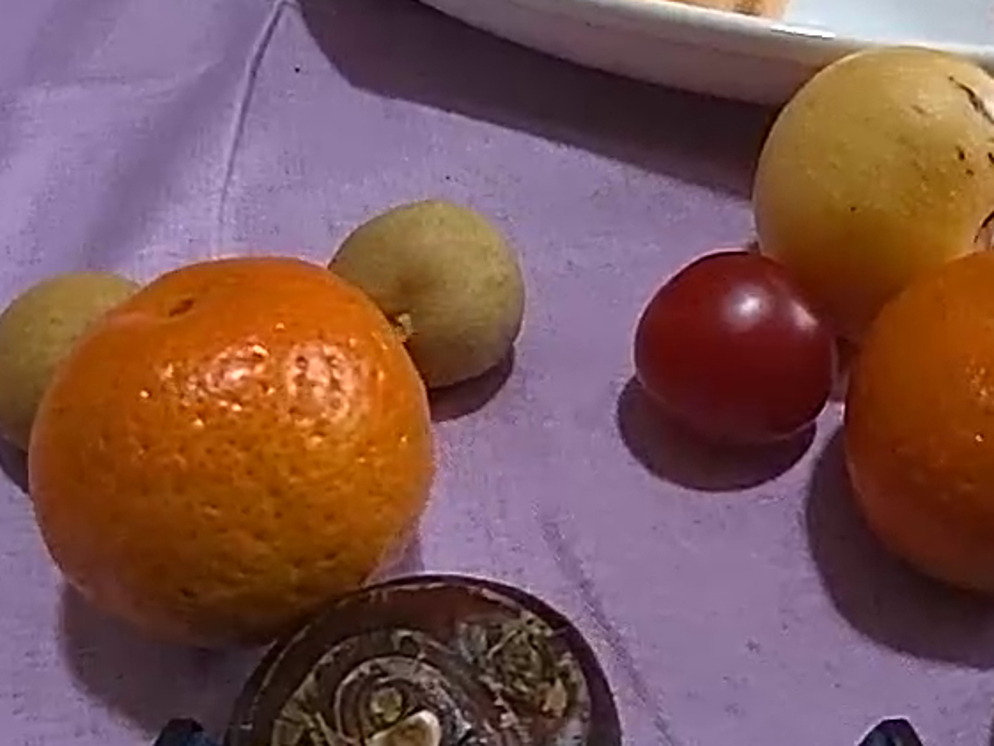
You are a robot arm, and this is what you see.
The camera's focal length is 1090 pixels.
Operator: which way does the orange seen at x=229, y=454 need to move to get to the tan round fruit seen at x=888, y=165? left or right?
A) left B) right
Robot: B)
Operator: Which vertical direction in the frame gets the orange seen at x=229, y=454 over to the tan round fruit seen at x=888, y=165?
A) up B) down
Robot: A)
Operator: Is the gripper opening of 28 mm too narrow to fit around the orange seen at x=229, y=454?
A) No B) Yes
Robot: B)
